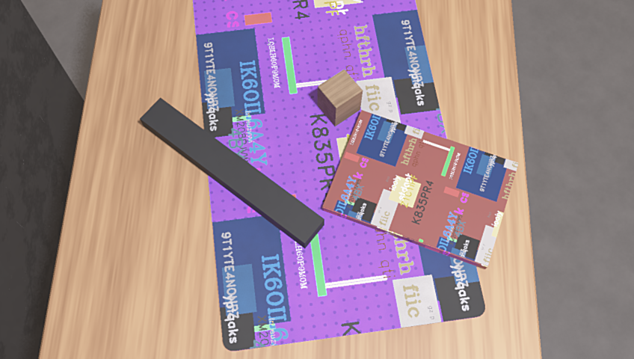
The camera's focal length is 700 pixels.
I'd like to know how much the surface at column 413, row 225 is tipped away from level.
0°.
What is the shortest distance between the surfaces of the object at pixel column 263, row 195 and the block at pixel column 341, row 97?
10.2 cm.
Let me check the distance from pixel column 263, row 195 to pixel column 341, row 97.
13.8 cm.
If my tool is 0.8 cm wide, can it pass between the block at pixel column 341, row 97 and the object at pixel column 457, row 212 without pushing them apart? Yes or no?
No.
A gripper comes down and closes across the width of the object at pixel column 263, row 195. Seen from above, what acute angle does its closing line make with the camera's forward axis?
38°.
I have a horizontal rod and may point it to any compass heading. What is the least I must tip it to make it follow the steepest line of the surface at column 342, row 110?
90°.
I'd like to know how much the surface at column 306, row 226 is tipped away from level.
0°.
